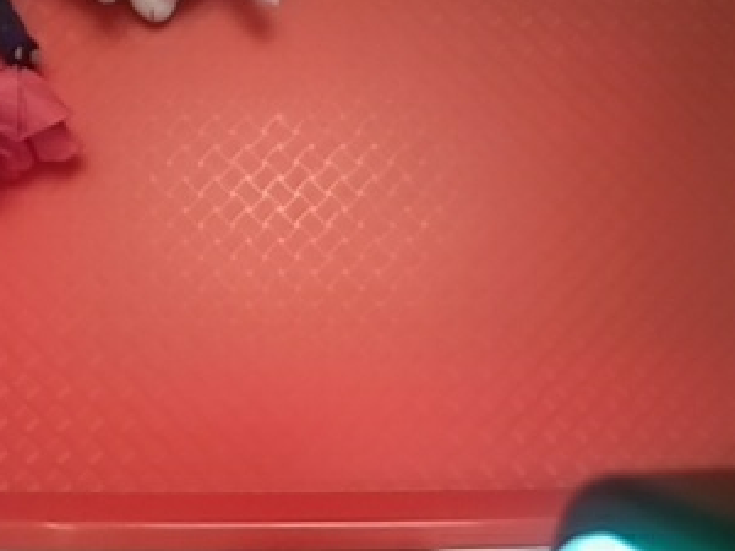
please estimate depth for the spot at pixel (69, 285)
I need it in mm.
About 279 mm.
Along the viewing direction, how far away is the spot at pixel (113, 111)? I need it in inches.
About 11.4 in.
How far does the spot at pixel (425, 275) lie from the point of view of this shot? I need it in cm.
About 29.6 cm.
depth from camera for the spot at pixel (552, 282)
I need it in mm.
About 302 mm.
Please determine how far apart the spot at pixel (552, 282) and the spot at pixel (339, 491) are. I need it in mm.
About 107 mm.
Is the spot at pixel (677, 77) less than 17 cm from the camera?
No.
